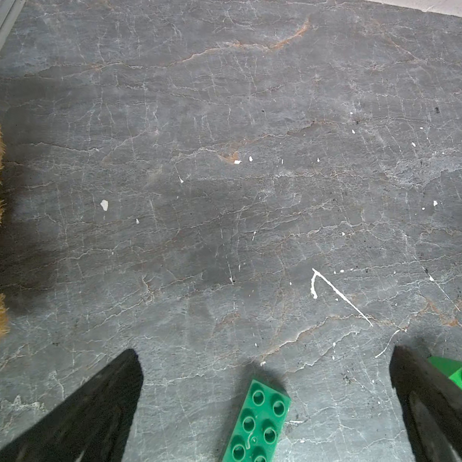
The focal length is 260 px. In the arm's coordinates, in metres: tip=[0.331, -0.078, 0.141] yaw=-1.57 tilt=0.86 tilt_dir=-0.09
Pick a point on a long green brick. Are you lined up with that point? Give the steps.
Long green brick: at (257, 423)
Spot straight below the gripper: (252, 349)
Offset right in the image ≈ 0.004 m
Offset up in the image ≈ -0.044 m
Image right, in the arm's axes = (cos(yaw), sin(yaw)) = (cos(-1.57), sin(-1.57)) = (0.001, -1.000)
Image up, in the arm's axes = (-sin(yaw), cos(yaw)) = (1.000, 0.001)
Move = offset right * image right + offset up * image up = 0.004 * (0.001, -1.000) + (-0.044) * (1.000, 0.001) = (-0.044, -0.004) m
New position = tip + move = (0.331, -0.078) + (-0.044, -0.004) = (0.287, -0.082) m
Distance to move = sqrt((-0.044)^2 + (-0.004)^2) = 0.044 m
Lined up (within 0.02 m)? 0.044 >= 0.02, so no
